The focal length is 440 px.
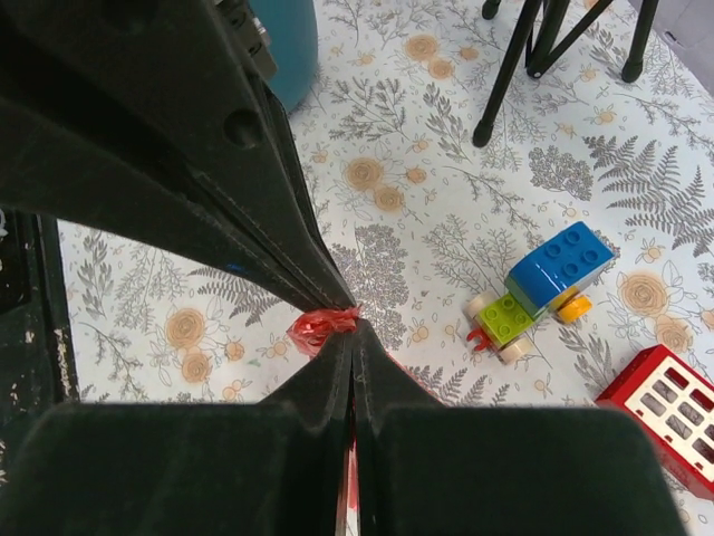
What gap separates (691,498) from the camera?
1.095 feet

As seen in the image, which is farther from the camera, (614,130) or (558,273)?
(614,130)

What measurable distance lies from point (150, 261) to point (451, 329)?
313 millimetres

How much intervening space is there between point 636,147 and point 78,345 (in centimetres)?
59.4

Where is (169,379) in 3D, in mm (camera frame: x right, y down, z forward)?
(-177, 100, 410)

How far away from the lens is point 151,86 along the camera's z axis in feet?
0.240

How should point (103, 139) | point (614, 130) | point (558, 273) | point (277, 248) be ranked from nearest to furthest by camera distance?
point (103, 139), point (277, 248), point (558, 273), point (614, 130)

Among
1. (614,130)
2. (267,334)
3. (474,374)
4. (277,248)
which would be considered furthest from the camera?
(614,130)

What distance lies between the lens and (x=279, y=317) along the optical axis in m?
0.419

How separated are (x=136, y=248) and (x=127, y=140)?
42.6cm

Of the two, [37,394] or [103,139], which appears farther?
[37,394]

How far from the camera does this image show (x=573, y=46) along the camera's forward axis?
0.492m

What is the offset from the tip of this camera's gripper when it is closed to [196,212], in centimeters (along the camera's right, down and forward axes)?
(-3.6, -3.3, -4.8)

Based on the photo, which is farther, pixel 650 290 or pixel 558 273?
pixel 650 290

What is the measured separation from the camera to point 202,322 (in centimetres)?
42.5

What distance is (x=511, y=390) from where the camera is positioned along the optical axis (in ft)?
1.228

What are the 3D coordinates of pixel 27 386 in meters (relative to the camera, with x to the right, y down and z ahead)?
(-0.325, 0.112, 0.427)

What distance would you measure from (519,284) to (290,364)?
0.215 m

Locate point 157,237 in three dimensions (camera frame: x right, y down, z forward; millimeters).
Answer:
(-46, -8, 101)

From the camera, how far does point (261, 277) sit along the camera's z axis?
12.1cm

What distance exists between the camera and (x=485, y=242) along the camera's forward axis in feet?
1.386

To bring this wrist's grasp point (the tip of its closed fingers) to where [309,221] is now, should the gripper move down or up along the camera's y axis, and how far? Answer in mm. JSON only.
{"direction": "up", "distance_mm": 36}

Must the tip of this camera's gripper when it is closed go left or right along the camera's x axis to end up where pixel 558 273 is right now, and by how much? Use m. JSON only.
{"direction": "right", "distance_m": 0.129}

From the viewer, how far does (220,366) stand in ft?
1.341

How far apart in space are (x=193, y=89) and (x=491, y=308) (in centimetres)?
30.9

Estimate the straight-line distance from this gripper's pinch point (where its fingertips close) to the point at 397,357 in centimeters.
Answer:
25.4
